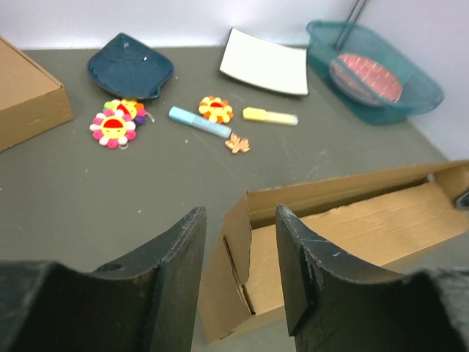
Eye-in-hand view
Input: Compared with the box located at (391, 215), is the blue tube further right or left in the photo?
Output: left
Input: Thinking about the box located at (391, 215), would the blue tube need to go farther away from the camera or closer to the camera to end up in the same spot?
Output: closer
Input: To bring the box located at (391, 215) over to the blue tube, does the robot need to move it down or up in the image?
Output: up
